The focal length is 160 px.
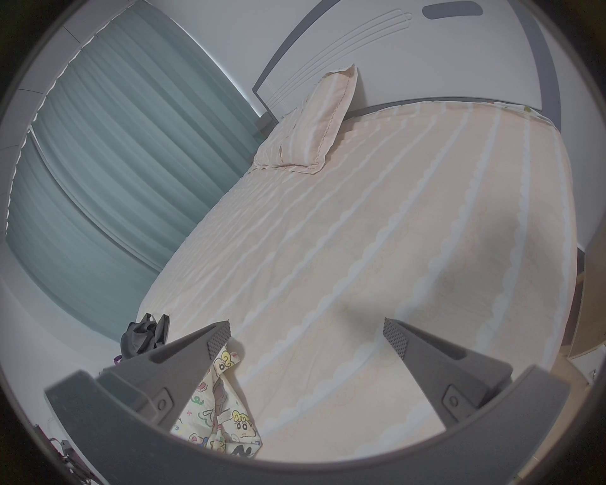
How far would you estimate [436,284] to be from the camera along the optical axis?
13.2 cm

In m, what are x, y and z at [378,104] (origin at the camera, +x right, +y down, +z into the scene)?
(0.273, -0.493, 0.442)

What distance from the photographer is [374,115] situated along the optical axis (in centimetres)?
44.4

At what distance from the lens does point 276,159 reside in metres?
0.607

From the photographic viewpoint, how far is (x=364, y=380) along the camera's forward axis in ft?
0.394

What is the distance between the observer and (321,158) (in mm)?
435

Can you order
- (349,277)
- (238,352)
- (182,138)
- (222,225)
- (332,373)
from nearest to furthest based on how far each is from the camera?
1. (332,373)
2. (349,277)
3. (238,352)
4. (222,225)
5. (182,138)

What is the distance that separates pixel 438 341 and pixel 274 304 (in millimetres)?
221

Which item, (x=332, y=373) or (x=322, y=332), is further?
(x=322, y=332)

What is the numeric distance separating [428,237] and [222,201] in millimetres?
1135

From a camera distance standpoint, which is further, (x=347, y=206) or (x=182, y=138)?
(x=182, y=138)

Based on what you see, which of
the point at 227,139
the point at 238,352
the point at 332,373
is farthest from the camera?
the point at 227,139

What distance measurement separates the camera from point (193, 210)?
131.7 cm

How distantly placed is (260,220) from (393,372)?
16.50 inches

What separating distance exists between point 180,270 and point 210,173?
988 mm

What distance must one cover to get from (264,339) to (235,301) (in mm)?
114

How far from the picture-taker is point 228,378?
0.196 m

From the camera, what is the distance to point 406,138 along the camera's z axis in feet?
0.965

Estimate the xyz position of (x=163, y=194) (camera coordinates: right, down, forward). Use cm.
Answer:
(-121.2, -41.7, 112.5)

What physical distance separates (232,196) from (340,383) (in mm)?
956

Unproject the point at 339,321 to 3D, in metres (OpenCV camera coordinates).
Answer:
(0.041, 0.088, 0.172)

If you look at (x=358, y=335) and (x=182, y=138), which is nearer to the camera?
(x=358, y=335)

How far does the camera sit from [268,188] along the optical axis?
55.8 centimetres
